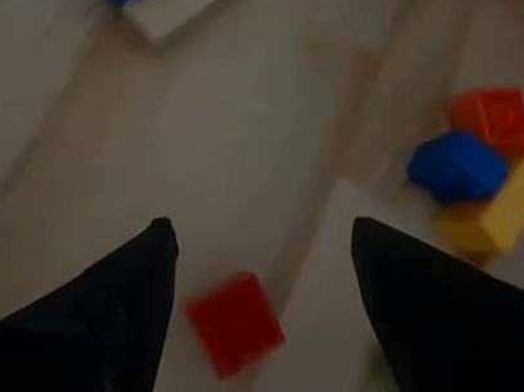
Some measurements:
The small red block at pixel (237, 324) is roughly 3.1 centimeters across.
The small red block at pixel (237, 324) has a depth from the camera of 17.0 centimeters.
